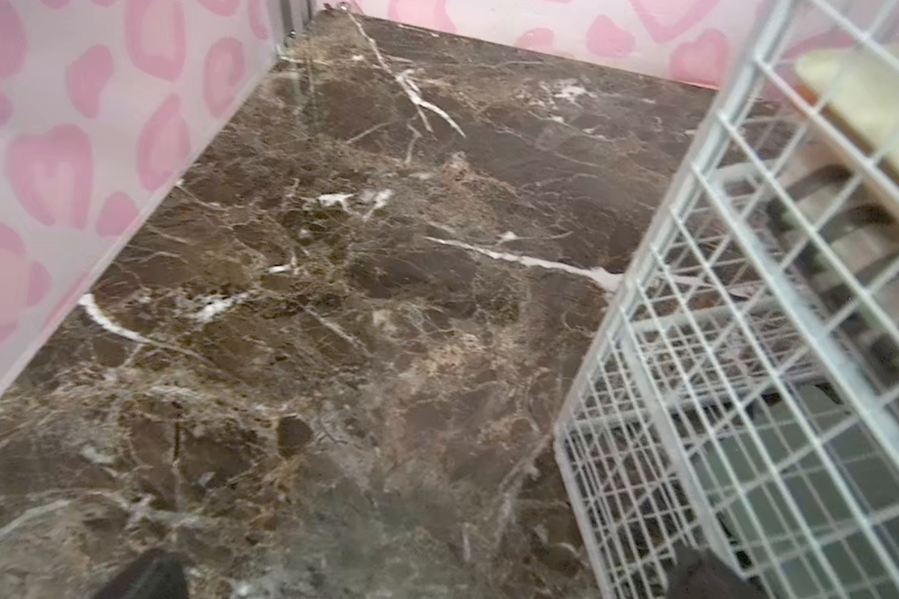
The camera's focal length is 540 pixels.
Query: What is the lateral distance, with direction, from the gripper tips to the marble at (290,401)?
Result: Left by 62 millimetres
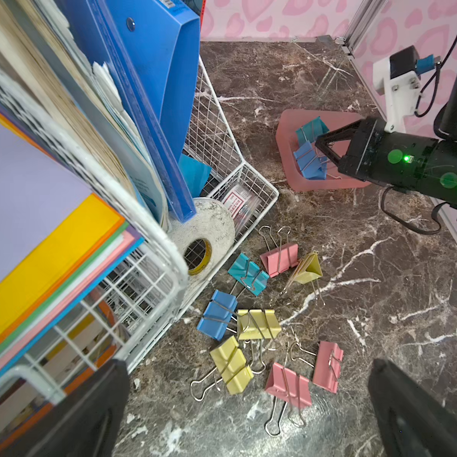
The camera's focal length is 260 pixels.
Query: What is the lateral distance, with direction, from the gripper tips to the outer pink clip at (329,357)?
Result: Right by 101 millimetres
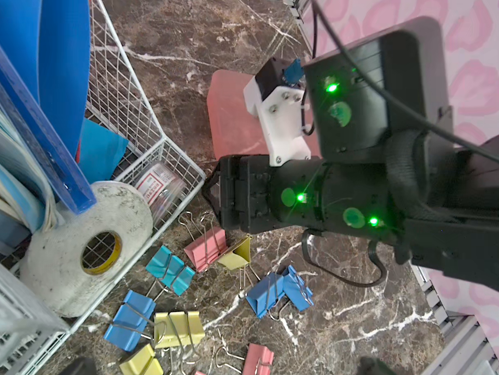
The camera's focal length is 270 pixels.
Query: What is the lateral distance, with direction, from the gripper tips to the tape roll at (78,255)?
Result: Left by 122 millimetres
